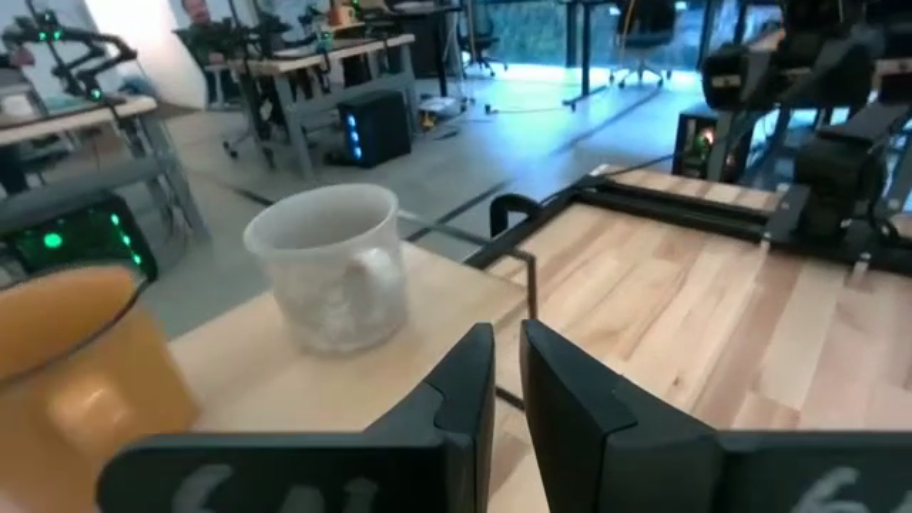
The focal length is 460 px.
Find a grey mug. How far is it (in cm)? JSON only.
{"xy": [328, 264], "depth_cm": 29.0}
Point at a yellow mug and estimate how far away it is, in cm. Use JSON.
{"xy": [79, 355], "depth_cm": 22.1}
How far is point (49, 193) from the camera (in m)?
2.419
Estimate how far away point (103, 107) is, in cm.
257.9
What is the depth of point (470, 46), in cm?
515.6
